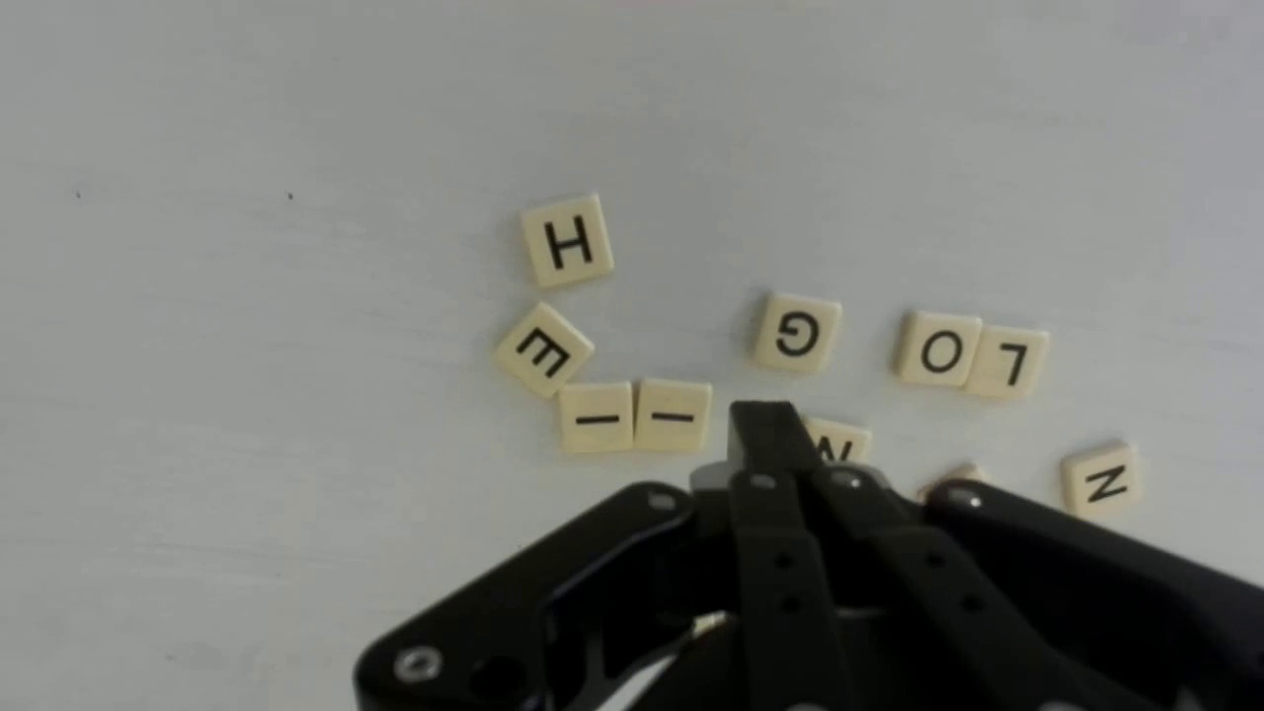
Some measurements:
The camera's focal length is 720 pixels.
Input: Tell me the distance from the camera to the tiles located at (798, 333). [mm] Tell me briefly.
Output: Estimated at 185 mm.
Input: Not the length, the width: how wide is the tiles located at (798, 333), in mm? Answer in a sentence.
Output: It's about 20 mm across.
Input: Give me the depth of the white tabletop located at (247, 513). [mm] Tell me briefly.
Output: Roughly 194 mm from the viewpoint.
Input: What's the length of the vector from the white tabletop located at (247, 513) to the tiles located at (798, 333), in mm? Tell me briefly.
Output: Around 154 mm.
